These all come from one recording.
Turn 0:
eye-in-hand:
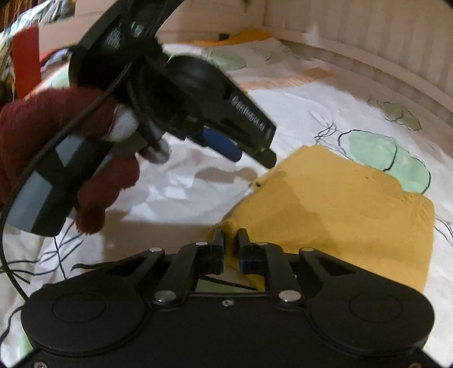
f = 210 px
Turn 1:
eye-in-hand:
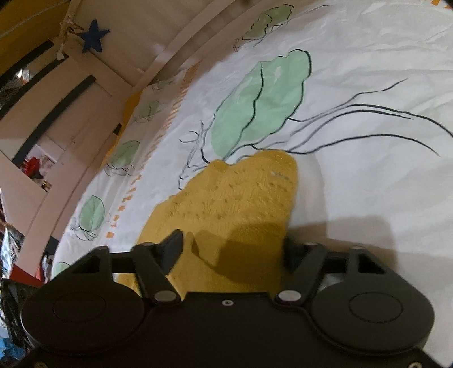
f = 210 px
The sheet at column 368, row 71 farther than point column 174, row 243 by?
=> Around 2.5 cm deeper.
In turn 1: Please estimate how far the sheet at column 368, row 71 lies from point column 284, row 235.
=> Best guess: 16.9 cm.
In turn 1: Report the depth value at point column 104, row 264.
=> Looks like 6.9 cm.
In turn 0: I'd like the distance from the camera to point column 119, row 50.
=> 8.2 cm from the camera.
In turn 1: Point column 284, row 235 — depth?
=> Around 11.4 cm.
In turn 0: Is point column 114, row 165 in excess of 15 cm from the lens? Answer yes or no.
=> no
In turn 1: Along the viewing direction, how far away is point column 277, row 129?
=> About 21.0 cm.
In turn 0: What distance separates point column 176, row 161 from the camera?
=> Estimated at 23.7 cm.
